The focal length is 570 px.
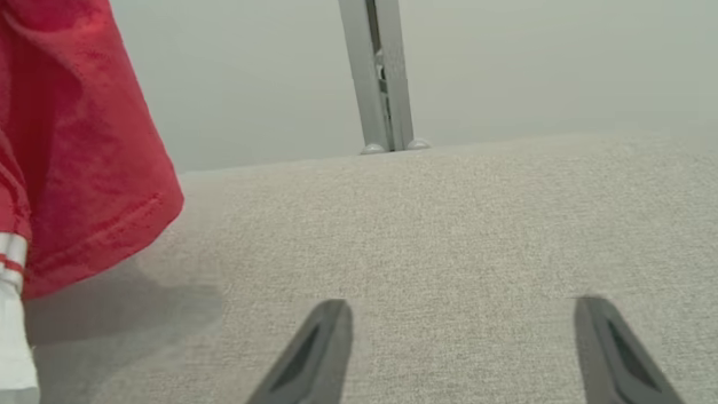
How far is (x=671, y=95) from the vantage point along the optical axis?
2.631ft

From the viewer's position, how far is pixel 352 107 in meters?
0.884

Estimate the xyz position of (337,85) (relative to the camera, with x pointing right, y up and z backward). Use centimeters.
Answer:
(-2.8, 16.9, -87.3)

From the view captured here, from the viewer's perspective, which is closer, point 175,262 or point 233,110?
point 175,262

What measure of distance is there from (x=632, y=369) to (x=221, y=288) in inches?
11.22

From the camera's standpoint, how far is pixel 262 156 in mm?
932

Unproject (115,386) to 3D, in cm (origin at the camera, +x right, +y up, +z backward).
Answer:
(-11.7, -9.0, -28.2)

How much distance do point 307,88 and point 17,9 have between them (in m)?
0.646

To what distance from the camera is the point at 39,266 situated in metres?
0.273

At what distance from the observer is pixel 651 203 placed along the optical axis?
0.357m

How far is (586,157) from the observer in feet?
1.459

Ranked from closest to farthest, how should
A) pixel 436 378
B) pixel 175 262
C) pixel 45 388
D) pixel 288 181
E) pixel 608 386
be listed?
pixel 608 386 < pixel 436 378 < pixel 45 388 < pixel 175 262 < pixel 288 181

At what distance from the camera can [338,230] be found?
0.379 m

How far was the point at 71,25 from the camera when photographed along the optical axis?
25.5 centimetres

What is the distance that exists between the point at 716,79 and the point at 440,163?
1.855 ft

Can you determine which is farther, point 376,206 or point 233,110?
point 233,110

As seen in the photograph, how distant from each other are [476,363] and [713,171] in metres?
0.267

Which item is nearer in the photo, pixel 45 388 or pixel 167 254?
pixel 45 388

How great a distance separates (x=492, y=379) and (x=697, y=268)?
5.53 inches

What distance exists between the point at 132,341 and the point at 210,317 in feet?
0.133

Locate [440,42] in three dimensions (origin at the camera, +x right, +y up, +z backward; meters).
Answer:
(0.118, 0.225, -0.830)

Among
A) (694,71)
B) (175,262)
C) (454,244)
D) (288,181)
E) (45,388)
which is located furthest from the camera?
(694,71)

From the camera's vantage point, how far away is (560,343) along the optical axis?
25.4cm
